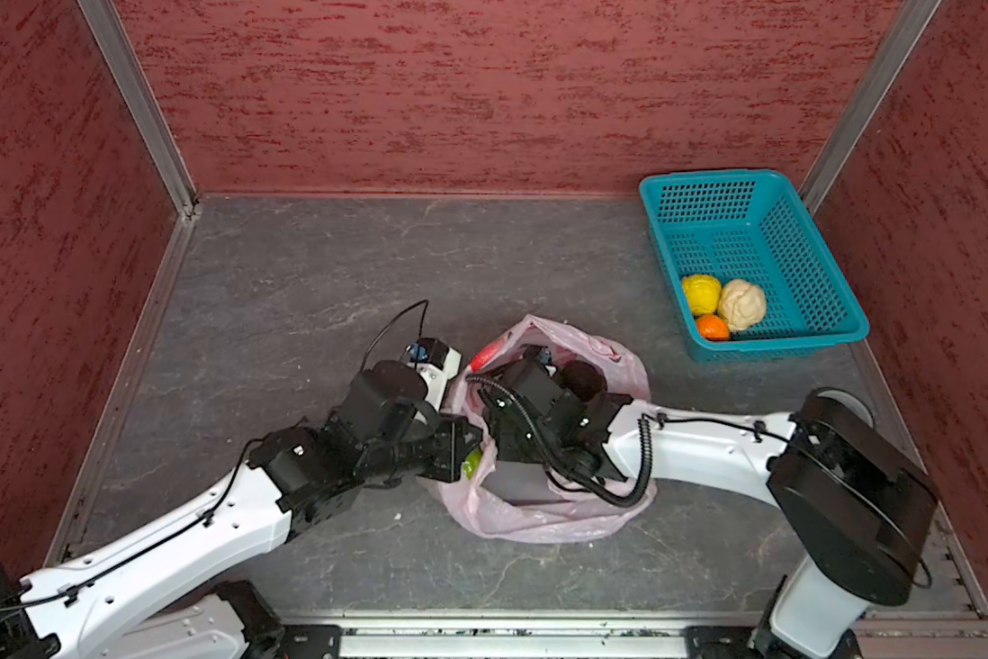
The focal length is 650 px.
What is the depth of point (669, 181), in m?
1.15
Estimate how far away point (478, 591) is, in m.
0.81
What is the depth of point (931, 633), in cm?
79.0
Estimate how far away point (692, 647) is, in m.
0.76
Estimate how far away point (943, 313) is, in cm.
93.6
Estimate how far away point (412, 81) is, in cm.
106.8
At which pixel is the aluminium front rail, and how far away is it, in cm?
(392, 651), 76.8 cm
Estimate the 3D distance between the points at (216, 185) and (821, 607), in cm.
115.0
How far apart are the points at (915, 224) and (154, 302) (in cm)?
124.9
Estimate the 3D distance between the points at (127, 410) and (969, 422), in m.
1.19
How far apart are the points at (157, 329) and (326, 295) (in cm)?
27.7
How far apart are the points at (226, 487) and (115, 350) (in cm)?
63.7
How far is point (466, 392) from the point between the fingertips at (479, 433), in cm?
7.4
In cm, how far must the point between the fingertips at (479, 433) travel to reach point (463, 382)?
8.9
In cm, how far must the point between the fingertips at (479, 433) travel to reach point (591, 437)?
17.7
